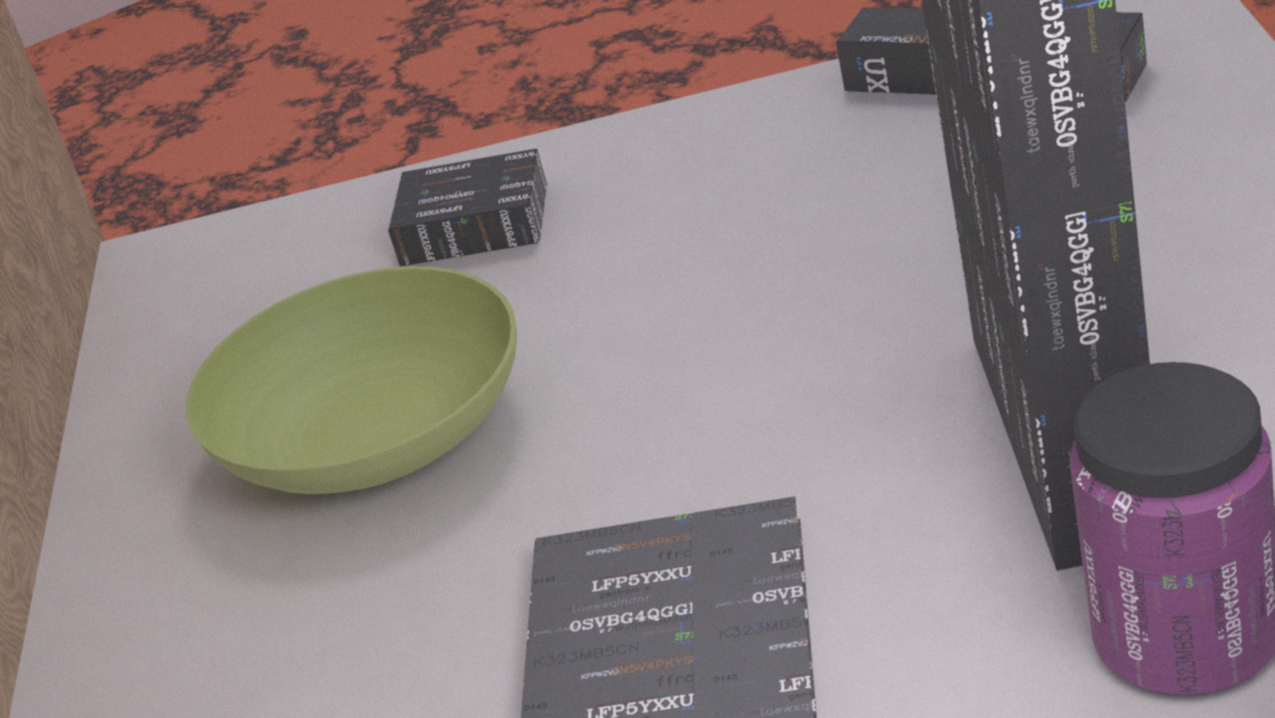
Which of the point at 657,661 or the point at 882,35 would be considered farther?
the point at 882,35

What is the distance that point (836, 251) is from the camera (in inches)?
47.76

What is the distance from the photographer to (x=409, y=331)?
3.967 ft

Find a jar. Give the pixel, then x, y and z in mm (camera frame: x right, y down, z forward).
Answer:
(1177, 527), at (208, 65, 822)

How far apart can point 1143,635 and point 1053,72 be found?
0.757ft

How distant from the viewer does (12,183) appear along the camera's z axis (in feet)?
4.104

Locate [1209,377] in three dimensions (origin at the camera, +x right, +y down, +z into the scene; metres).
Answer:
(0.229, 0.007, 0.851)

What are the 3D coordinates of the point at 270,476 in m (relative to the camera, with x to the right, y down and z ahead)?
(-0.186, 0.059, 1.077)

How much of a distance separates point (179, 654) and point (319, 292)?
25.2 cm

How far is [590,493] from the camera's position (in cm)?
107.8

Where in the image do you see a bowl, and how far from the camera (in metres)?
(354,379), 1.203 metres

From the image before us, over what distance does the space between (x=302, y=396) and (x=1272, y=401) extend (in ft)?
1.712

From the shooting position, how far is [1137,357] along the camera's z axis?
0.895 metres

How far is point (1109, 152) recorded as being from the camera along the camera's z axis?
0.839m

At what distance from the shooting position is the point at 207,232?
1394 millimetres

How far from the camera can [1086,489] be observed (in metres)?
0.842

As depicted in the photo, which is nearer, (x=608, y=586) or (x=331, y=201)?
(x=608, y=586)

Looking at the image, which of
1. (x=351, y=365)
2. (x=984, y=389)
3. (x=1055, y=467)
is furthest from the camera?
(x=351, y=365)

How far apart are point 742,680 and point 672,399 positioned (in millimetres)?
240
